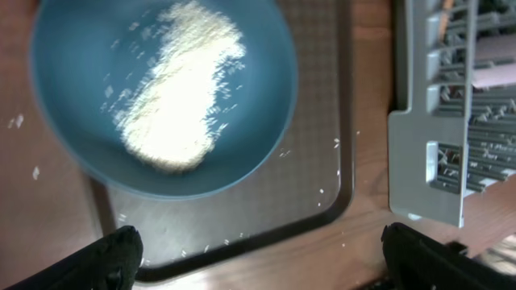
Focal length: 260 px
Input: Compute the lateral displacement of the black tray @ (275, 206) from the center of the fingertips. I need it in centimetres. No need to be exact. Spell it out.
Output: Right: two centimetres
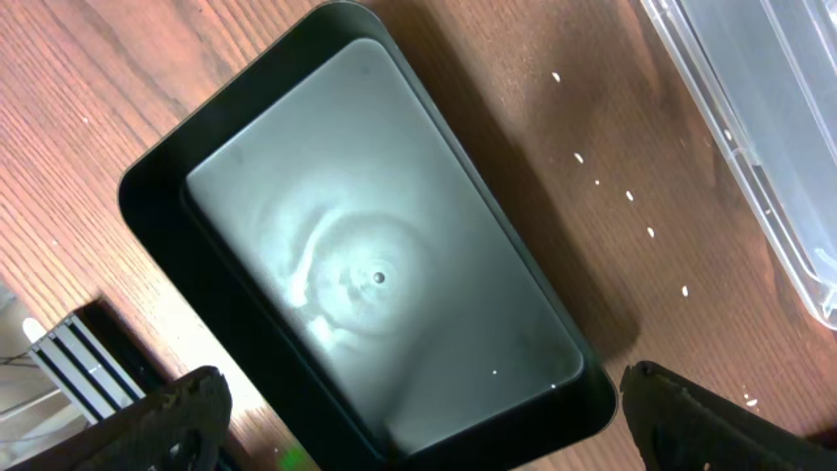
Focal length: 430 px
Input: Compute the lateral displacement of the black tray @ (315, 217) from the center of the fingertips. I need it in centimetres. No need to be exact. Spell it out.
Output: Left: seven centimetres
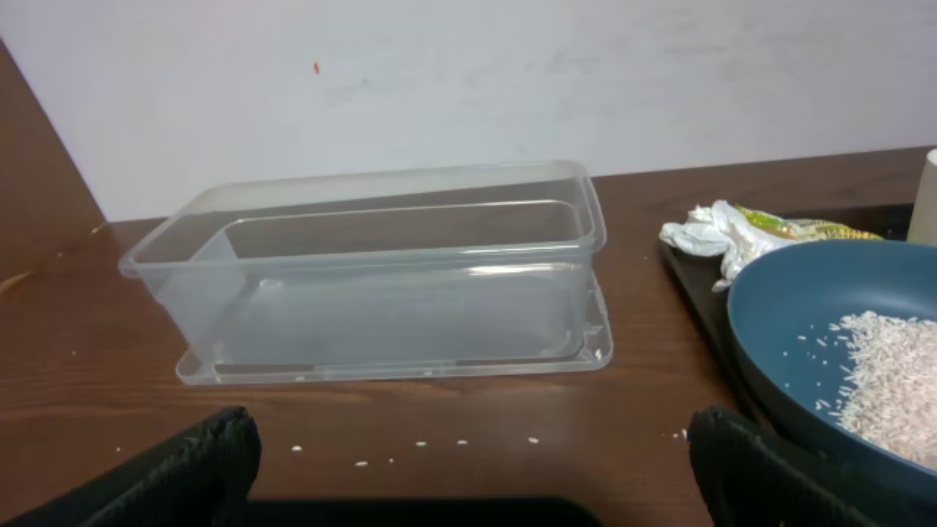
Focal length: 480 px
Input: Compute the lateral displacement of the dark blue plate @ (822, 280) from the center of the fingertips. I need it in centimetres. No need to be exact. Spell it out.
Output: Right: twenty-five centimetres
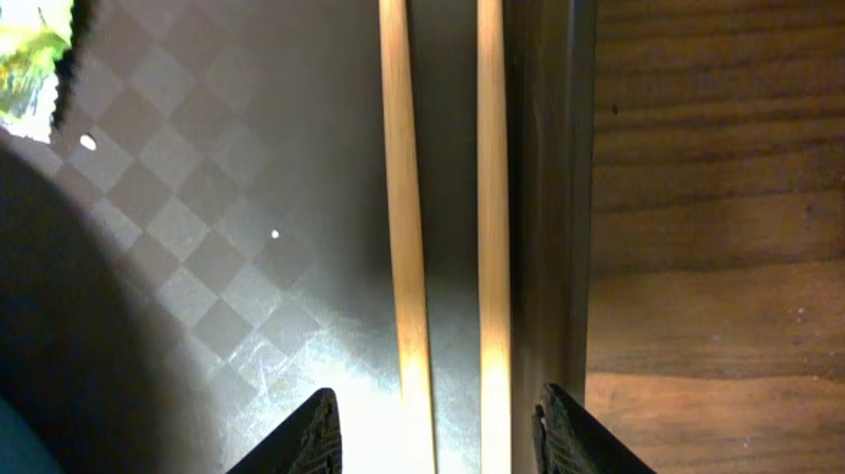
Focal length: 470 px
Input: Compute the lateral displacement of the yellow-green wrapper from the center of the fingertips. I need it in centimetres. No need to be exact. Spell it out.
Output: Left: nine centimetres
